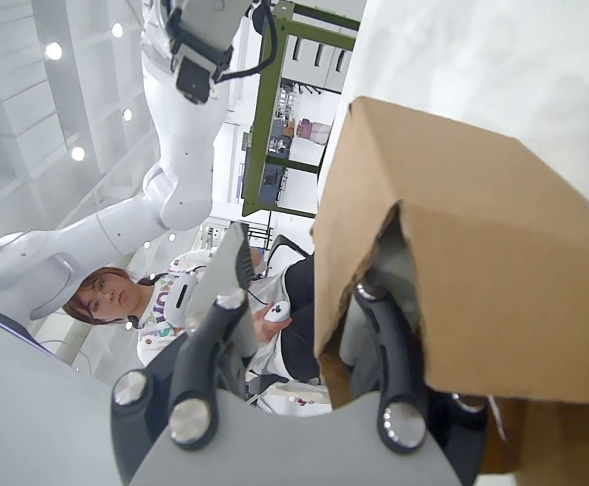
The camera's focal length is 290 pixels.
How far off is pixel column 130, row 184 from the carton at column 502, row 292? (in cm) Roughly is fine. Leave out the unit.
Answer: 666
distance camera the carton at column 502, row 292
(in cm) Roughly is fine. Leave out the unit.
Answer: 6
Can you tell how far pixel column 511, row 192 is from the camera? (in cm) Roughly is fine. Leave out the unit.
Answer: 8
Report the depth value at pixel column 119, row 63. (in cm) Roughly is fine. Leave out the unit.
Answer: 455
What is the distance between the camera and pixel column 546, row 197? (in cm) Roughly is fine. Leave out the unit.
Answer: 8
